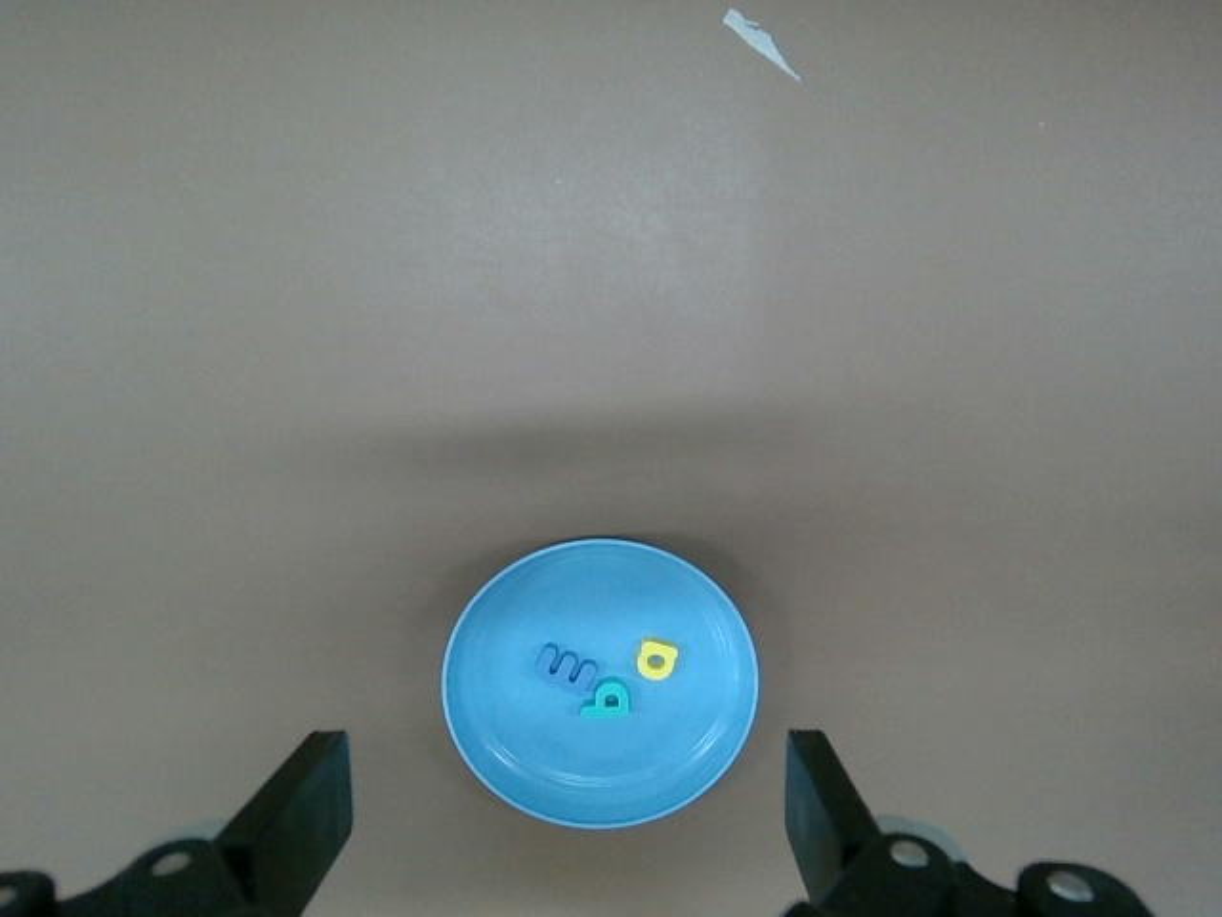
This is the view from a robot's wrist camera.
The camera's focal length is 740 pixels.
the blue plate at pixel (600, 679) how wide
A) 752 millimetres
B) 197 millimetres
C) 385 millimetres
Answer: B
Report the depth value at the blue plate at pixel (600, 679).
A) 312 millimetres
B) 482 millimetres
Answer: B
